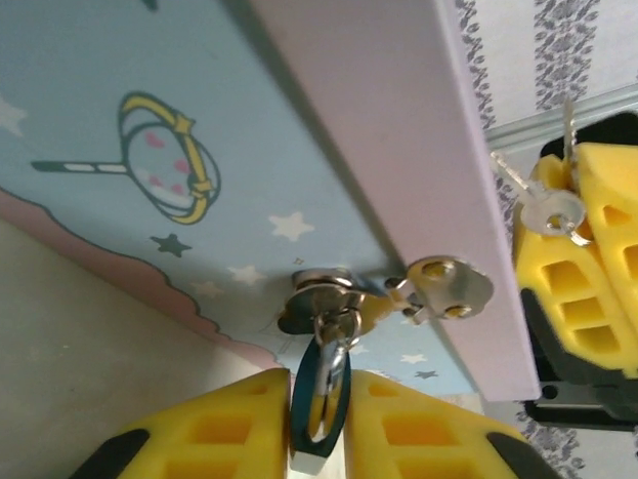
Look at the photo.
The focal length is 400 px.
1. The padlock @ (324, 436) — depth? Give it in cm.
about 7.4 cm
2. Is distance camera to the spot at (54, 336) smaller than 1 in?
no
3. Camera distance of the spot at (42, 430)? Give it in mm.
about 64 mm
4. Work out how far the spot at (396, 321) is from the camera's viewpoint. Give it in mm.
about 86 mm
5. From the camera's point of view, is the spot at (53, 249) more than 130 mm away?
no
